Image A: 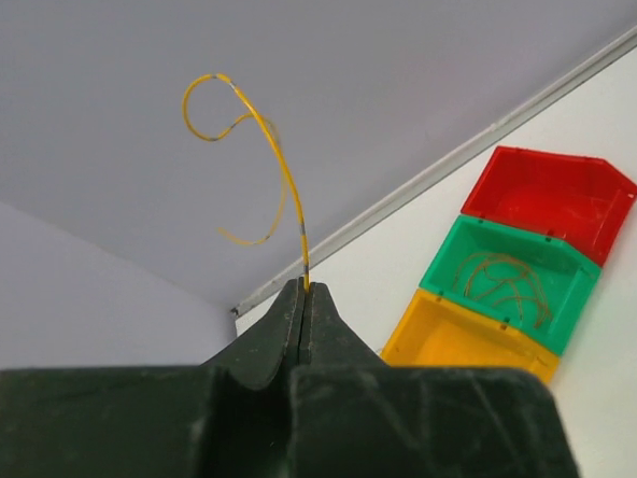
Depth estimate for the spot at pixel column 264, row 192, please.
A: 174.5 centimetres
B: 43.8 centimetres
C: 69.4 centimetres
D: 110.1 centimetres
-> C
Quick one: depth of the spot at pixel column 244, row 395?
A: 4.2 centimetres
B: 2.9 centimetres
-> A
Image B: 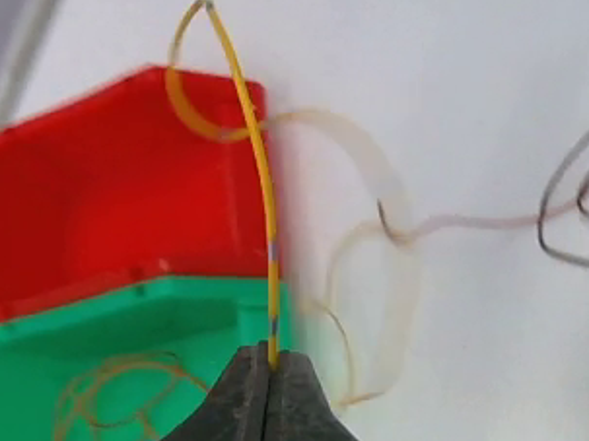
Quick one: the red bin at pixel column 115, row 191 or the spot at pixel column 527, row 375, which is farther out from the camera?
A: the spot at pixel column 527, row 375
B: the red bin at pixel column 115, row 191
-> B
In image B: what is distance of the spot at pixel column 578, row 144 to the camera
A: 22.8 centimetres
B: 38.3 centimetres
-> B
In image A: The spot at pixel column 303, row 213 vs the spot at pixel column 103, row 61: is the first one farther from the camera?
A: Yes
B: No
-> A
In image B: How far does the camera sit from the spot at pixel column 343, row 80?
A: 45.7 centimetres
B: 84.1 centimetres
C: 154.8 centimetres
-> A
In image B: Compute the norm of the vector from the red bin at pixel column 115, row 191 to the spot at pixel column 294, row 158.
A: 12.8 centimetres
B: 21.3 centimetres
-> A
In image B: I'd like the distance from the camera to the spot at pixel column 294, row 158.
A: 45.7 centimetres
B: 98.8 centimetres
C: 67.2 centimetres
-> A
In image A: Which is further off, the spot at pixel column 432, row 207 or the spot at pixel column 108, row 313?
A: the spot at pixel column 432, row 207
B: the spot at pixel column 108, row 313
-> A
